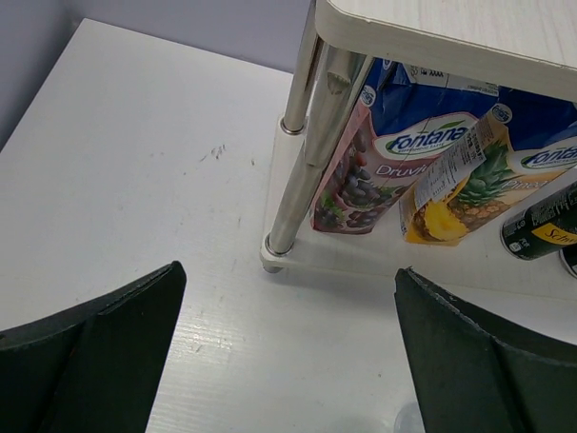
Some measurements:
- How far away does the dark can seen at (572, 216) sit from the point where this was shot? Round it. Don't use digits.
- Thirty-six centimetres.
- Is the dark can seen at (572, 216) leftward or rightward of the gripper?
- Right.
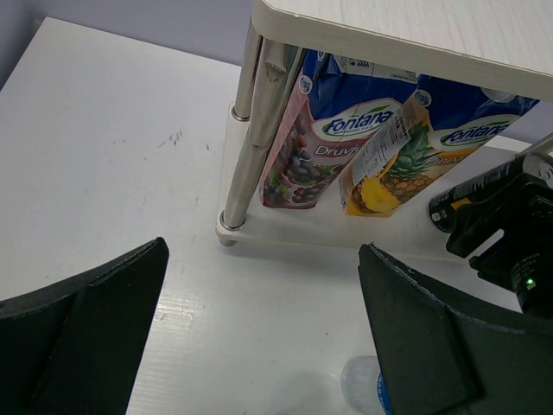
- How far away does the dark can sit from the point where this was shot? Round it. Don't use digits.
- Thirty-nine centimetres.
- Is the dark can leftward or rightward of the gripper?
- Right.
